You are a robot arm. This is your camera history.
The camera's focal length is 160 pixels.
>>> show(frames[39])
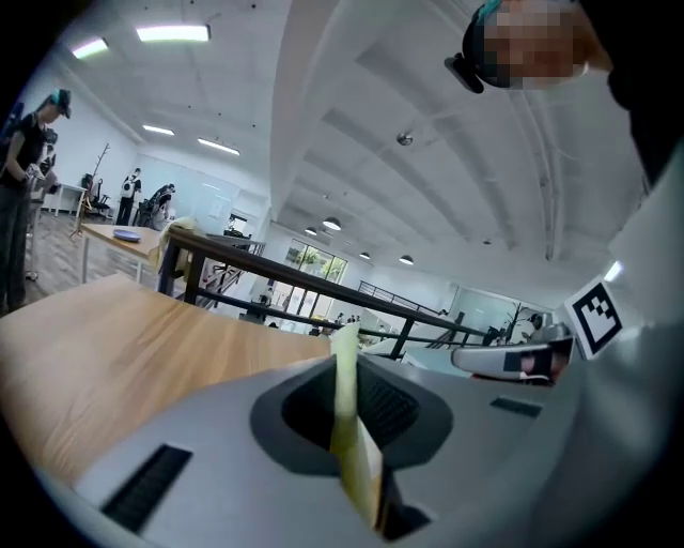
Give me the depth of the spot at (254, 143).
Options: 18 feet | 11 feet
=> 11 feet
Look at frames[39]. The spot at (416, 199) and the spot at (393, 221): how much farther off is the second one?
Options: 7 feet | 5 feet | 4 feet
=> 5 feet
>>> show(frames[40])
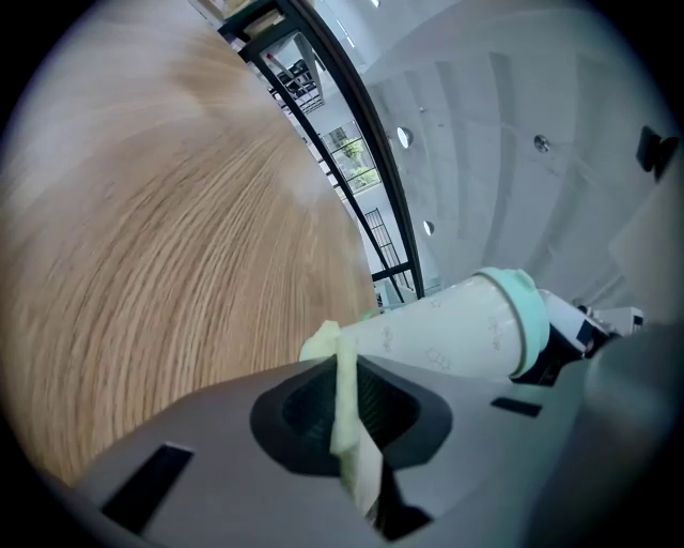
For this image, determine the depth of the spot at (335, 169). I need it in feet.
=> 2 feet
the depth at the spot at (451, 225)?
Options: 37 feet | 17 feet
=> 17 feet
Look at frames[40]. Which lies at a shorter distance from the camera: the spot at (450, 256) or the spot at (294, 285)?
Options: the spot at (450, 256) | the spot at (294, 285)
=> the spot at (294, 285)
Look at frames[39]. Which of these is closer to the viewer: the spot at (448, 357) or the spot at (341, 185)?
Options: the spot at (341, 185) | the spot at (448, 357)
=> the spot at (448, 357)
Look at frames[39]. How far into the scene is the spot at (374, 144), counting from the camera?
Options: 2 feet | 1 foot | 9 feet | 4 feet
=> 9 feet
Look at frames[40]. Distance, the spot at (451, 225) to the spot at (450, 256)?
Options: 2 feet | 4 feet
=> 4 feet
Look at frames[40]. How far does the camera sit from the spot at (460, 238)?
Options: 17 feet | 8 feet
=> 17 feet
